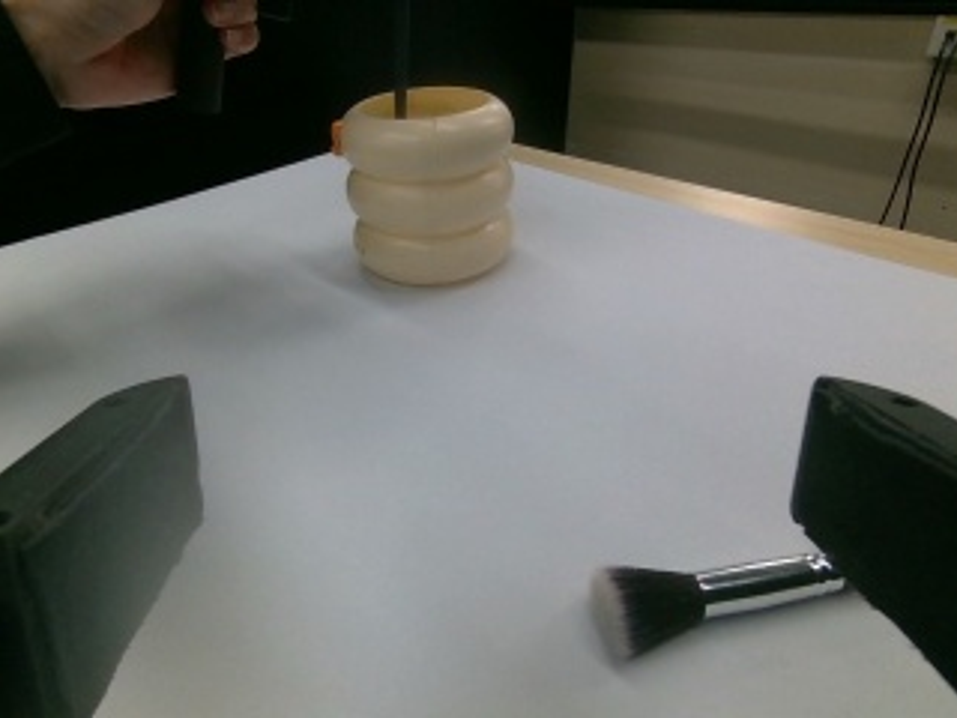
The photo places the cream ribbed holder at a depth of 14 inches.
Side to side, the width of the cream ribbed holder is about 4 inches.
